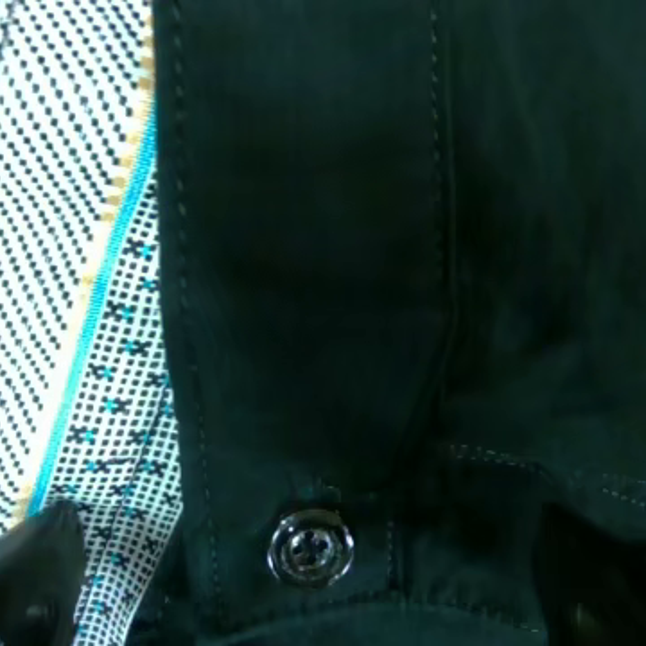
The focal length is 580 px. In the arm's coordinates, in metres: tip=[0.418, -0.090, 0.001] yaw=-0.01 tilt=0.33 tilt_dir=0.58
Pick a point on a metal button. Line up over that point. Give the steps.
Metal button: pixel (309, 549)
Spot straight below the gripper: (289, 490)
Gap right in the picture ≈ 0.003 m
Gap up in the picture ≈ -0.012 m
Picture right, in the arm's axes = (cos(yaw), sin(yaw)) = (cos(-0.01), sin(-0.01)) = (1.000, -0.010)
Picture up, in the arm's axes = (-sin(yaw), cos(yaw)) = (0.010, 1.000)
Move = gap right · picture right + gap up · picture up = 0.003 · (1.000, -0.010) + (-0.012) · (0.010, 1.000) = (0.003, -0.012) m
Target = tip + move = (0.418, -0.090) + (0.003, -0.012) = (0.421, -0.102) m
Length of the move = √(0.003² + (-0.012)²) = 0.012 m
Lined up already (within 0.02 m)? 0.012 < 0.02, so yes
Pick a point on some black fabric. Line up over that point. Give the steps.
Black fabric: pixel (524, 205)
Spot straight below the gripper: (289, 490)
Gap right in the picture ≈ 0.047 m
Gap up in the picture ≈ 0.051 m
Picture right, in the arm's axes = (cos(yaw), sin(yaw)) = (cos(-0.01), sin(-0.01)) = (1.000, -0.010)
Picture up, in the arm's axes = (-sin(yaw), cos(yaw)) = (0.010, 1.000)
Move = gap right · picture right + gap up · picture up = 0.047 · (1.000, -0.010) + 0.051 · (0.010, 1.000) = (0.048, 0.051) m
Target = tip + move = (0.418, -0.090) + (0.048, 0.051) = (0.466, -0.039) m
Length of the move = √(0.048² + 0.051²) = 0.070 m
Lined up already (within 0.02 m)? 0.070 ≥ 0.02, so no
